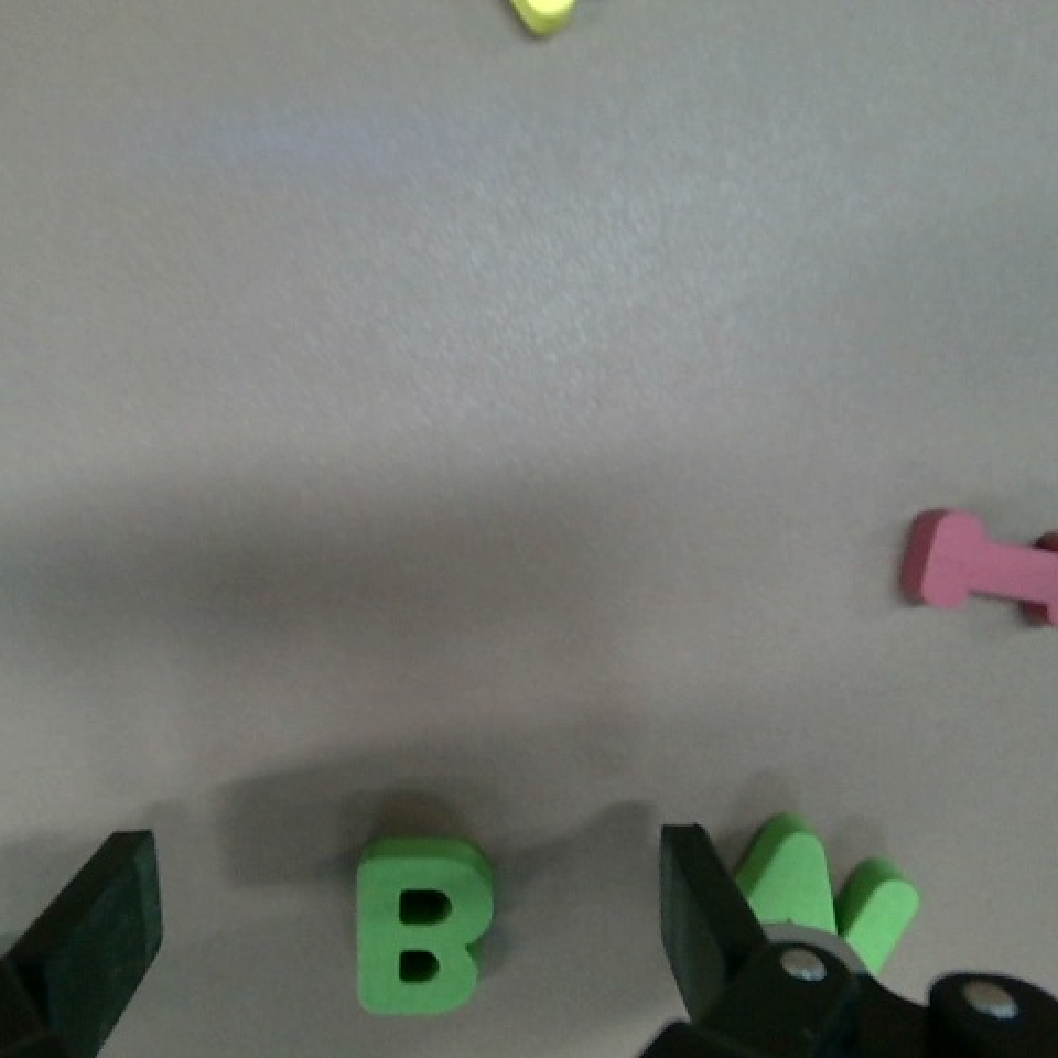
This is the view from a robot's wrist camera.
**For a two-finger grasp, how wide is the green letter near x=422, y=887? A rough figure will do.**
1 inch

